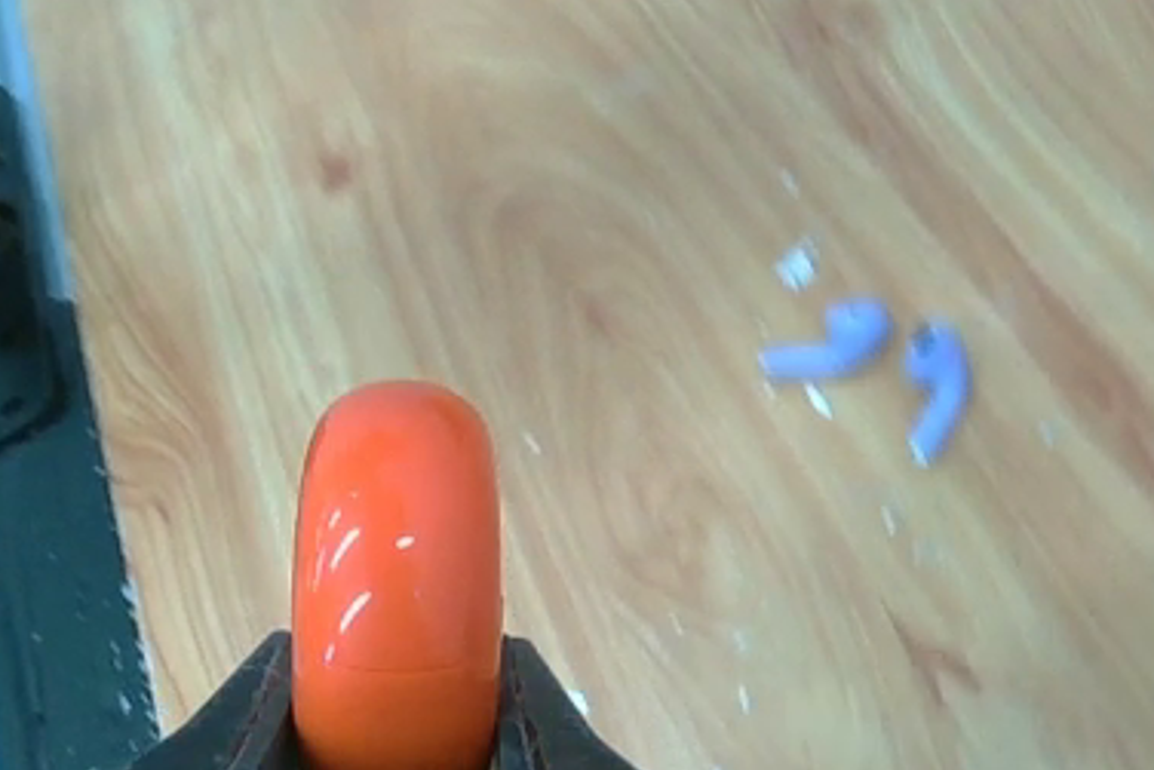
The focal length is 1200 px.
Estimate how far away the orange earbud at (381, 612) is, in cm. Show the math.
Actual size: about 2.0 cm
Endpoints: (293, 612), (501, 612)
Size in the image = 501 - 293 = 208 px
Depth = focal length * actual size / size in the image = 1200 * 2.0 / 208 = 11.5 cm
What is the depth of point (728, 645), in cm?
29.0
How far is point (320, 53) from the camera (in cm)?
45.0
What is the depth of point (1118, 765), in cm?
24.3
